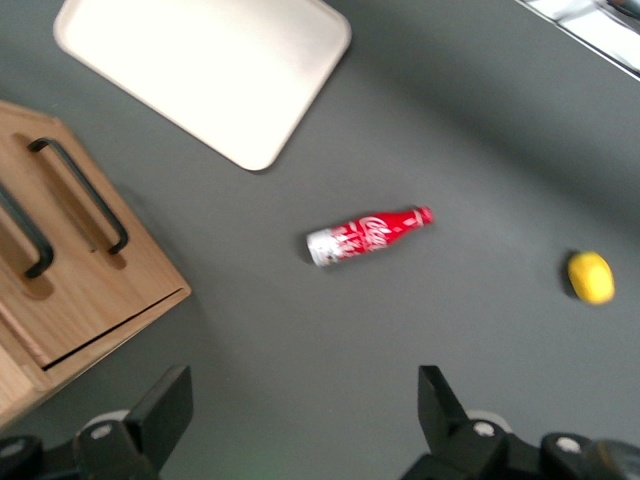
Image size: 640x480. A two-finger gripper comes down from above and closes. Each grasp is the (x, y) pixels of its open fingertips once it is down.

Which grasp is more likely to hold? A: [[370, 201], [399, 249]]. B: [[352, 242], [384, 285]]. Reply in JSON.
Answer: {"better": "A", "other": "finger_hits_object"}

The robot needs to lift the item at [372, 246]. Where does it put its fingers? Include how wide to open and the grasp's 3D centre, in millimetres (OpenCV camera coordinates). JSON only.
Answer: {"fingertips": [[363, 210], [376, 253]], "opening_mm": 71, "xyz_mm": [71, -13, 605]}

